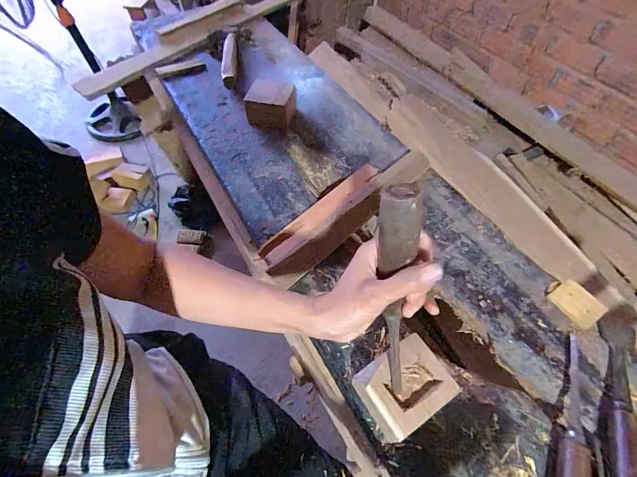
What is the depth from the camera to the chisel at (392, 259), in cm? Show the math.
Edges: (411, 183), (394, 393)
True span across the line of sight ≈ 20.2 cm
Apparent span = sqrt((411 - 394)^2 + (393 - 183)^2) = 211 px
Focal length ≈ 320 px
Depth = focal length * true span / apparent span = 320 * 20.2 / 211 = 30.6 cm
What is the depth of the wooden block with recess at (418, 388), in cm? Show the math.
Edges: (371, 417), (440, 360)
True span across the line of sight ≈ 11.5 cm
Apparent span = sqrt((440 - 371)^2 + (417 - 360)^2) = 89 px
Depth = focal length * true span / apparent span = 320 * 11.5 / 89 = 41.3 cm
